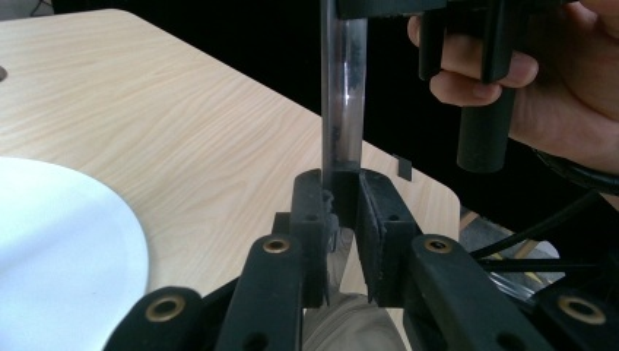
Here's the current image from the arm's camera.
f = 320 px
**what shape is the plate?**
It looks round, though only part of it is in frame.

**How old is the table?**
Can't tell the table's age from a photo.

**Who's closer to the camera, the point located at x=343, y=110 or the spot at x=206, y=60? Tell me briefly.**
The point located at x=343, y=110, by the look of it.

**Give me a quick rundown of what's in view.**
A black gripper with brass-coloured fittings is holding a clear, upright piece over a light wood-grain table. Part of a white plate shows on the left, and a person's hand is holding black hardware at the upper right. The background beyond the table is mostly dark.

